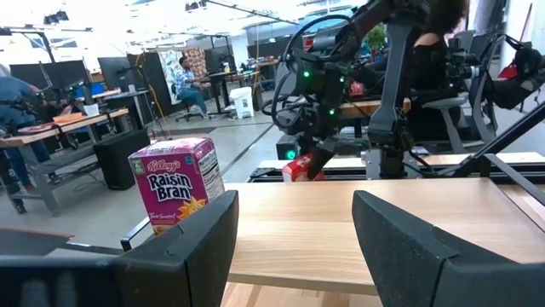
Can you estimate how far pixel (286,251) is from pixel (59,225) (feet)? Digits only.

10.1

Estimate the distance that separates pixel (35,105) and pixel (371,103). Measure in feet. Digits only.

11.5

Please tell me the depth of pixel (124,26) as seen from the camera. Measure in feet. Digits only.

14.3

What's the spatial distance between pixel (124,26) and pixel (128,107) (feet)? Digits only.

5.2

